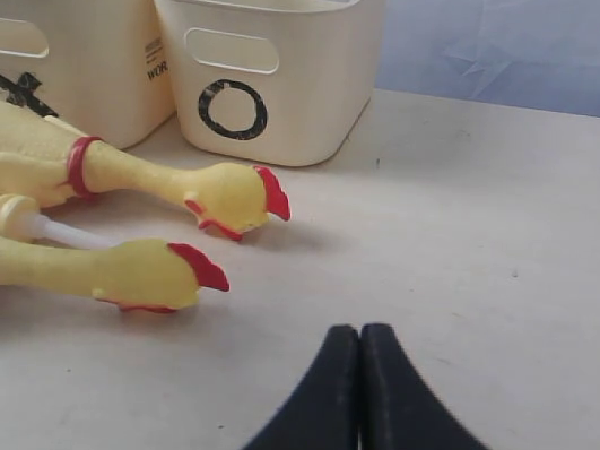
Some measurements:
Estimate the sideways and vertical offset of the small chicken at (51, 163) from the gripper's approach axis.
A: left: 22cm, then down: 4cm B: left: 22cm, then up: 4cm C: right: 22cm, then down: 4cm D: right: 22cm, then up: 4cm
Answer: A: left: 22cm, then down: 4cm
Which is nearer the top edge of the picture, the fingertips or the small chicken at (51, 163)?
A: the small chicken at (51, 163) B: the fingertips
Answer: A: the small chicken at (51, 163)
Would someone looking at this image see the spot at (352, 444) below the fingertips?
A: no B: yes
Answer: B: yes
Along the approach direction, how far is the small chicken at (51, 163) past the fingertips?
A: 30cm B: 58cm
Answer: A: 30cm
